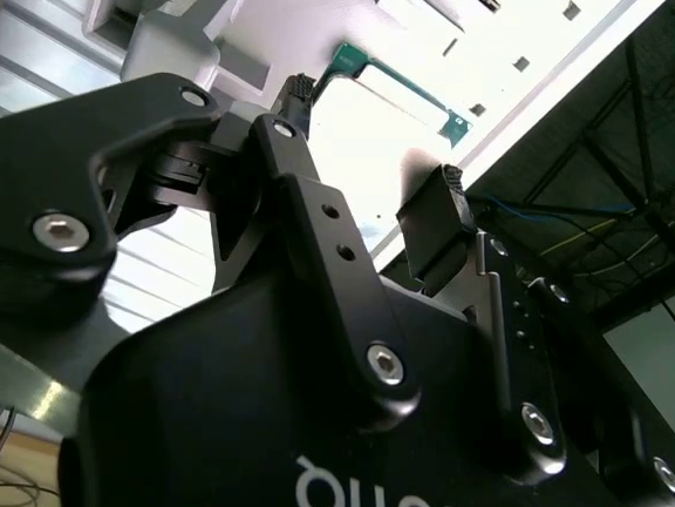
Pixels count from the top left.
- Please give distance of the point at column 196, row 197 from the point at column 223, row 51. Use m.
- The real-world distance between the point at column 196, row 197 and the point at column 223, row 51 is approximately 0.207 m.
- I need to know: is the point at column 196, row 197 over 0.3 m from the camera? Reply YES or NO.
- NO
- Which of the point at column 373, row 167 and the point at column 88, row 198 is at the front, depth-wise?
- Of the point at column 373, row 167 and the point at column 88, row 198, the one in front from the camera's view is the point at column 88, row 198.
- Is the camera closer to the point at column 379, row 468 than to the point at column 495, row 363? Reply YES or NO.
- YES
